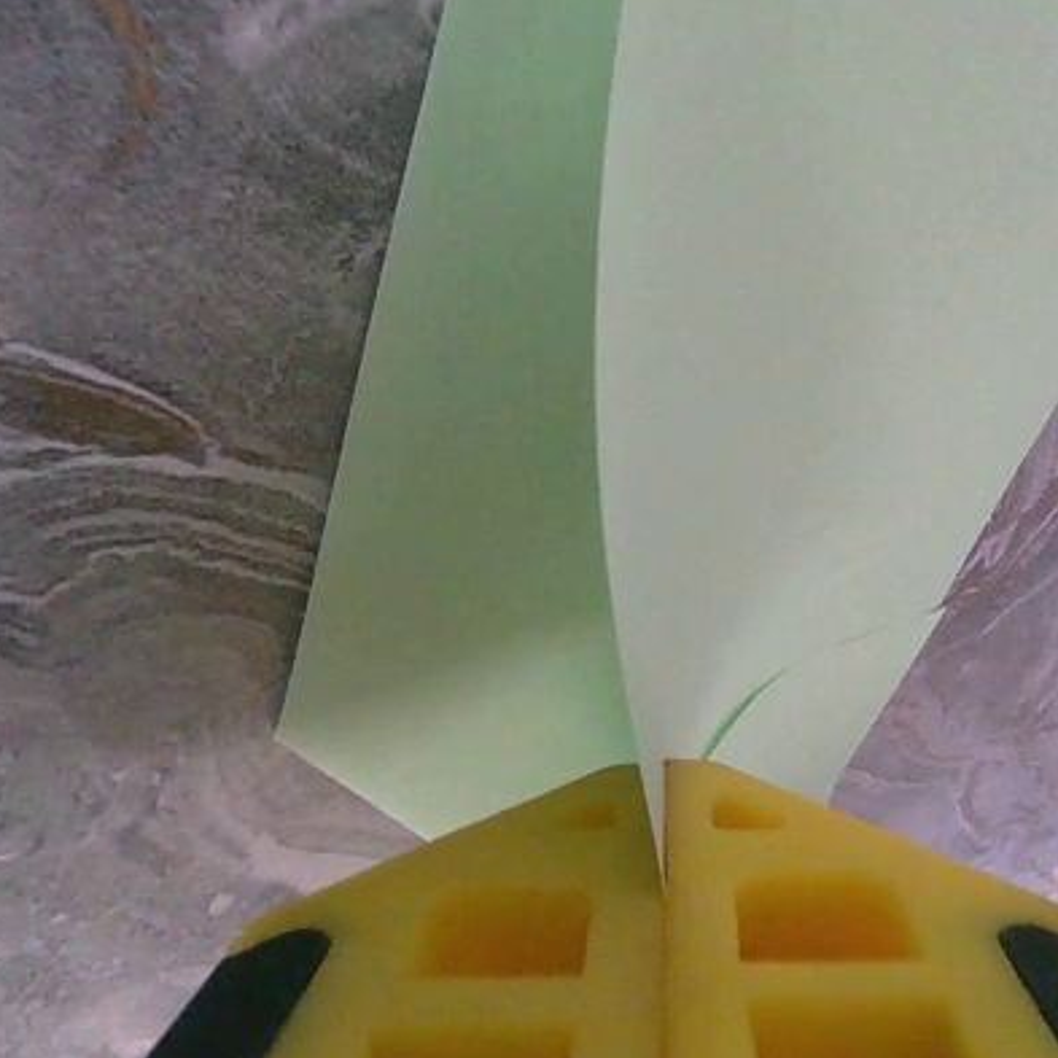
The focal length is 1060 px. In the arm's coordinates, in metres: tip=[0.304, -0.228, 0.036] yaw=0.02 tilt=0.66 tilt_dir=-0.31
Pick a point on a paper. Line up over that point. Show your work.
Paper: pixel (846, 262)
Where the gripper would land: (566, 709)
Offset right in the picture ≈ 0.035 m
Offset up in the picture ≈ 0.036 m
Picture right, in the arm's axes = (cos(yaw), sin(yaw)) = (cos(0.02), sin(0.02)) = (1.000, 0.020)
Picture up, in the arm's axes = (-sin(yaw), cos(yaw)) = (-0.020, 1.000)
Move = offset right × picture right + offset up × picture up = 0.035 × (1.000, 0.020) + 0.036 × (-0.020, 1.000) = (0.034, 0.037) m
Target = tip + move = (0.304, -0.228) + (0.034, 0.037) = (0.338, -0.191) m
Distance to move = √(0.034² + 0.037²) = 0.050 m
Lined up to begin with (within 0.02 m)? 0.050 ≥ 0.02, so no
